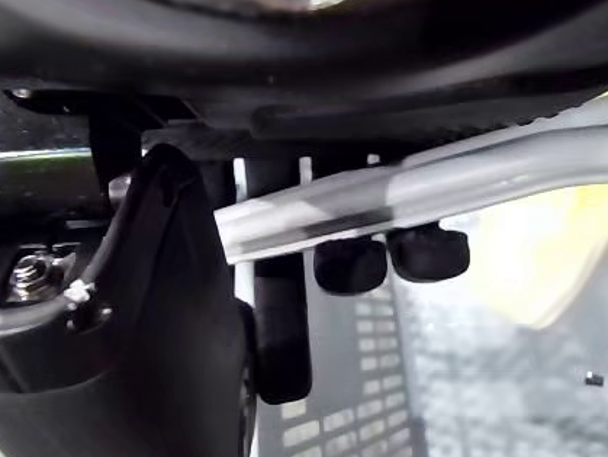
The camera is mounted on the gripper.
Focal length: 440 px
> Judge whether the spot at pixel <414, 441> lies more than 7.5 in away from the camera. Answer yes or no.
Yes.
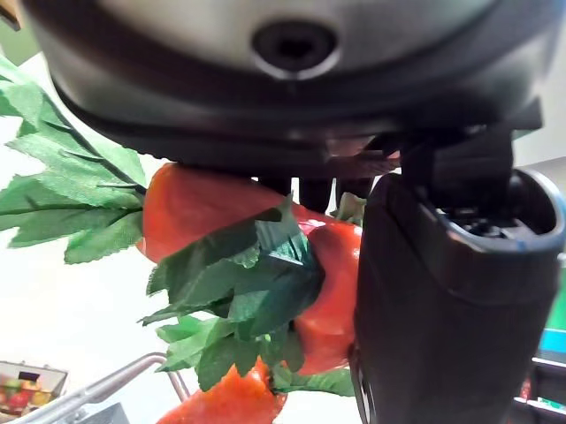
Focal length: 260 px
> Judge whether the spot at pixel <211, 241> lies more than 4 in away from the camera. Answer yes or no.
No.
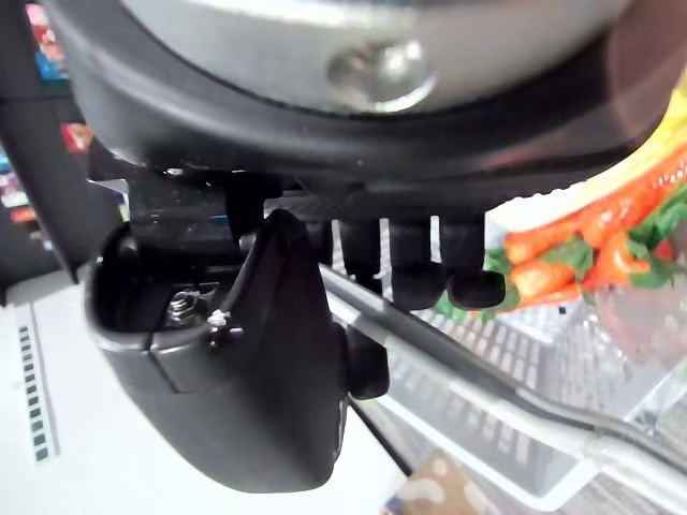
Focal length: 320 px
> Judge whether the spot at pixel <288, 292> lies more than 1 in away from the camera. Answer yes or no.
Yes.
